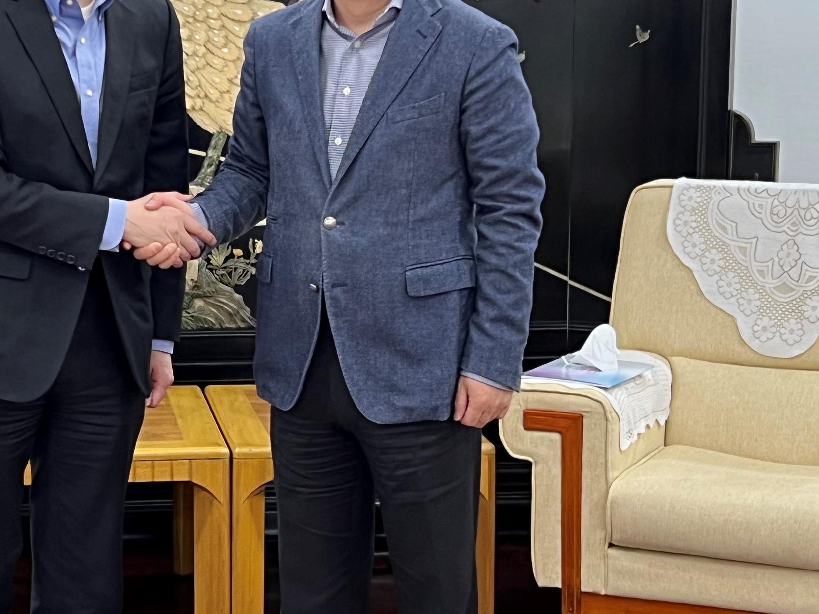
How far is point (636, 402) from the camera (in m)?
3.713
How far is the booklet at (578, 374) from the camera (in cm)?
366.8
